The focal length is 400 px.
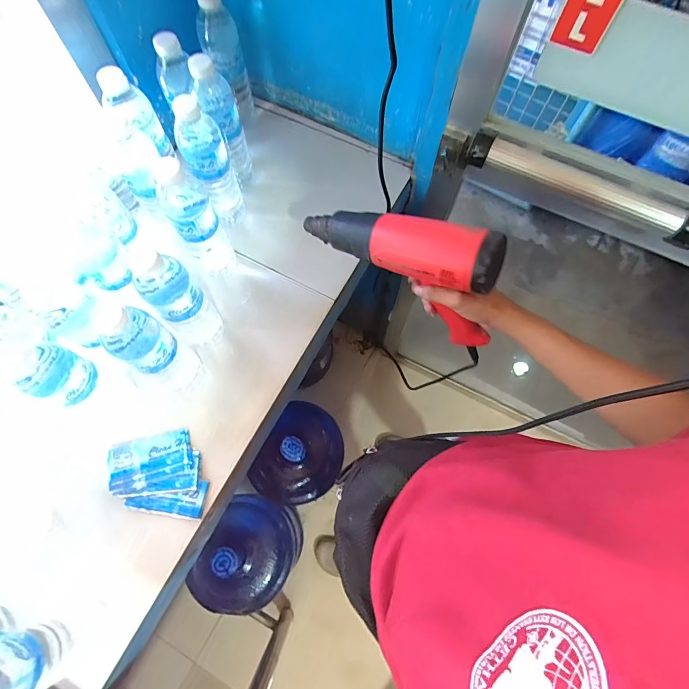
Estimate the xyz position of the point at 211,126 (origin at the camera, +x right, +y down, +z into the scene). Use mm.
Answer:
(-171, -280, 514)

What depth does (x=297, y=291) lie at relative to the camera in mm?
622

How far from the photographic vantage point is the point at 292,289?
0.623 m

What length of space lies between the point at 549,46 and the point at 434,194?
0.290m

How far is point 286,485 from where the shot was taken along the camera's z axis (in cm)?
95.3

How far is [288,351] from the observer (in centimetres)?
59.5

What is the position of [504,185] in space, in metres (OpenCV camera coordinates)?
(0.219, -0.218, 0.547)

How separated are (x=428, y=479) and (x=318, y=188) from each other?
51.9 cm

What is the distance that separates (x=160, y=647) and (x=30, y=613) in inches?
33.34

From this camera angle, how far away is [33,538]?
508 millimetres

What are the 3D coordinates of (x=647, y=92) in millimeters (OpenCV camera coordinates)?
(310, -258, 409)

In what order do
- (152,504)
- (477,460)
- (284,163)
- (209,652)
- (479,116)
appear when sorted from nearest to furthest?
(477,460), (152,504), (284,163), (479,116), (209,652)

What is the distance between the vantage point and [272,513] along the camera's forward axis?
988 millimetres

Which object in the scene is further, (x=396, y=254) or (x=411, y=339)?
(x=411, y=339)

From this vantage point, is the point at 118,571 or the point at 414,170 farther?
the point at 414,170

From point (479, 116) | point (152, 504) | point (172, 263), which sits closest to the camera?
point (172, 263)

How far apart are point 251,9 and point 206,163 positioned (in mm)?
302

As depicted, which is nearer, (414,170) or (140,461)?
(140,461)

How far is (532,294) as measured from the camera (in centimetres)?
152.3

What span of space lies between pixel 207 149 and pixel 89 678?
652 millimetres

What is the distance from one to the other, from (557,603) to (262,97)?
86.8 cm

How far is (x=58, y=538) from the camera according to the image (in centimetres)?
51.0

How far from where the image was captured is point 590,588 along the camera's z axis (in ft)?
0.658
